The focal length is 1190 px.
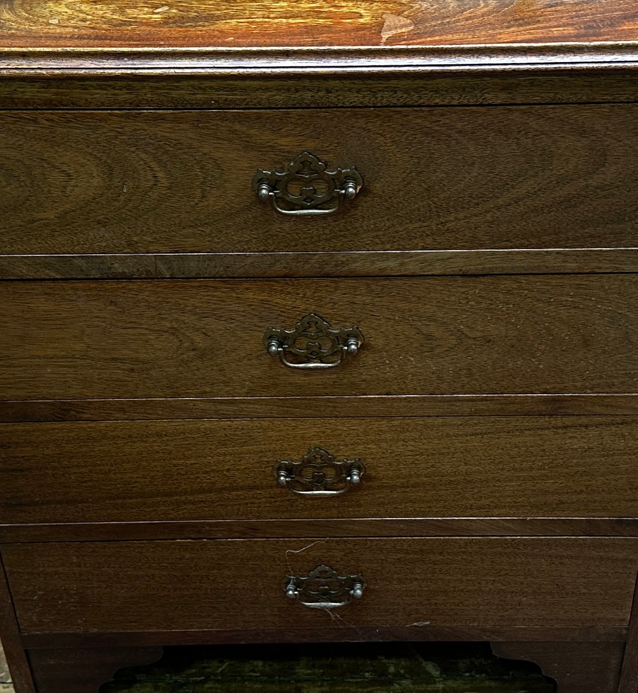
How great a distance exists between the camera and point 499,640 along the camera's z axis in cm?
130

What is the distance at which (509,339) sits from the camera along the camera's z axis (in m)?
1.05

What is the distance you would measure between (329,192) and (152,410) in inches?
11.3

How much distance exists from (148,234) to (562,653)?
2.21ft

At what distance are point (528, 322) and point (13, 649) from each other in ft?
2.20

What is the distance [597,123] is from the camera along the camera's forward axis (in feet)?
3.04

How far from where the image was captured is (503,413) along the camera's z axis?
1108 mm

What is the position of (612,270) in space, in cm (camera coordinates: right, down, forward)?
(25, -6, 101)

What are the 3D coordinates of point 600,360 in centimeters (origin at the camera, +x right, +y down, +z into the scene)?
(25, 1, 107)

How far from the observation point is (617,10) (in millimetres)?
933

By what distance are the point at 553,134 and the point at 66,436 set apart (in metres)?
0.53

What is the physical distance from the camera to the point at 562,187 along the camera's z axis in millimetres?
962

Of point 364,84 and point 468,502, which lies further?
point 468,502

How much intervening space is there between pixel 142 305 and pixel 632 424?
464mm

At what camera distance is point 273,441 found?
113cm

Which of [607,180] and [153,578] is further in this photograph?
[153,578]

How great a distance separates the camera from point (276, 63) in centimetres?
89

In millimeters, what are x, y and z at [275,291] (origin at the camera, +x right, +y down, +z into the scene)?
(-38, -48, 1028)

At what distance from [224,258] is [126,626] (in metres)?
0.49

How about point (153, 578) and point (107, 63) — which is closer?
point (107, 63)

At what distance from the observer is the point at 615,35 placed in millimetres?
900
